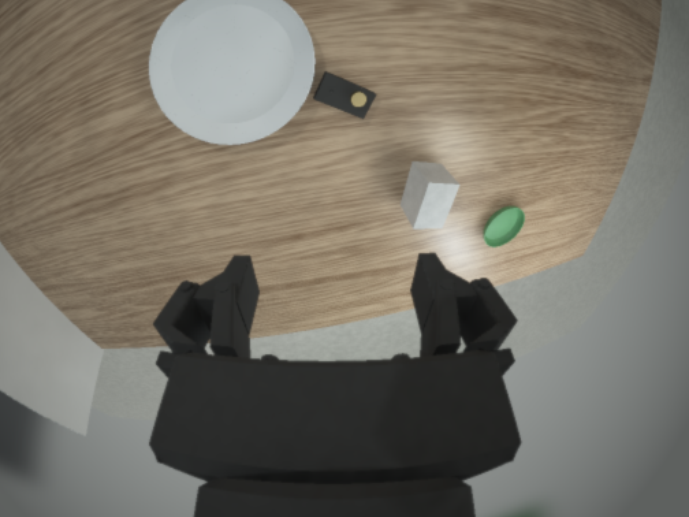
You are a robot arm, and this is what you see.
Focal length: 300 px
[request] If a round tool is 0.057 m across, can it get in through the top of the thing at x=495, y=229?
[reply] yes
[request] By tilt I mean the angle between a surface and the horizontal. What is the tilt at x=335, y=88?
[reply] roughly 1°
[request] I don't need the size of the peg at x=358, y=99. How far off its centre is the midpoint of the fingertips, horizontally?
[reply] roughly 0.080 m
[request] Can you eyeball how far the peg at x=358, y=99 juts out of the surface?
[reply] roughly 0.008 m
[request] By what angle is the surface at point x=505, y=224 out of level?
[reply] roughly 0°
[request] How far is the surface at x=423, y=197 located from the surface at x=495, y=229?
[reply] roughly 0.279 m
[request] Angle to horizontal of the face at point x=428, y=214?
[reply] roughly 0°
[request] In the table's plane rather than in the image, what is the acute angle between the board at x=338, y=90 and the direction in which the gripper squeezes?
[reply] roughly 26°
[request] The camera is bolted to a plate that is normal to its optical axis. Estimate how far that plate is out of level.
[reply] roughly 47°
